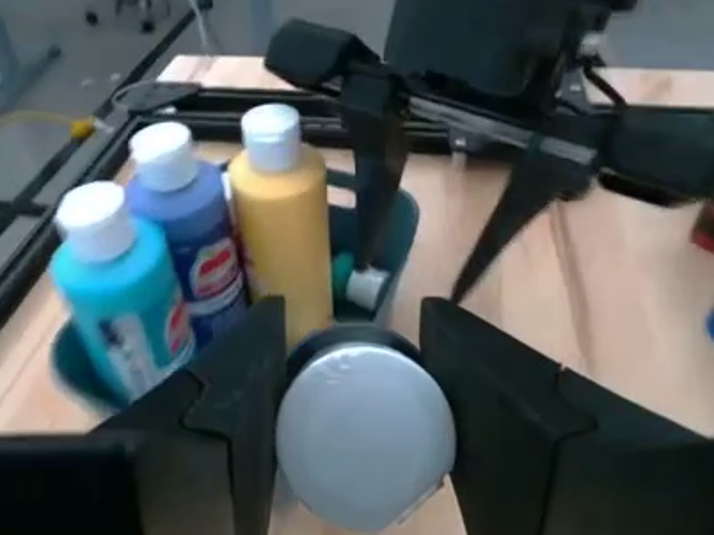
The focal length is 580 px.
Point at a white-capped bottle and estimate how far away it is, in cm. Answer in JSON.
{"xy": [364, 432], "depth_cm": 8.4}
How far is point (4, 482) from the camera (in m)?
0.035
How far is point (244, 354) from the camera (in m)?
0.080
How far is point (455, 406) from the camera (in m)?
0.085
